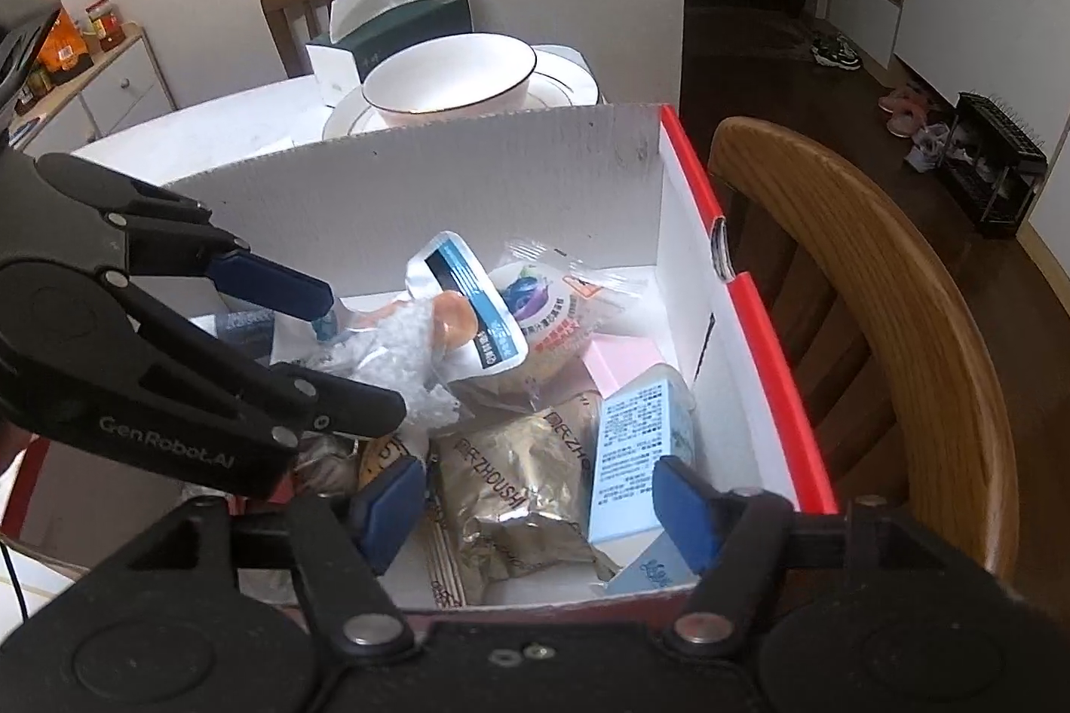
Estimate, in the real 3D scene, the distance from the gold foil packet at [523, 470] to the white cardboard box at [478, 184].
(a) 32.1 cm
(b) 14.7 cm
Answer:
(b)
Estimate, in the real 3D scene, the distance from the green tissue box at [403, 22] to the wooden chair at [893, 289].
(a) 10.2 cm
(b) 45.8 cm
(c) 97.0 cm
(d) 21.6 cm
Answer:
(b)
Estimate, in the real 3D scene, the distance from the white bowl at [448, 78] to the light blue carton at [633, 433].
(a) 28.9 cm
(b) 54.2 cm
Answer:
(a)
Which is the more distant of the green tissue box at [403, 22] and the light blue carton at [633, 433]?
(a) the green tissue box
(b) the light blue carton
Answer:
(a)
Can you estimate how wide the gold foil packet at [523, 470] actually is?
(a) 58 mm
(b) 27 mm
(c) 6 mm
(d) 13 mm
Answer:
(a)
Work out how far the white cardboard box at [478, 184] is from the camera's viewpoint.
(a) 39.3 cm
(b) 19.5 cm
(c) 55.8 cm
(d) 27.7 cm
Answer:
(d)
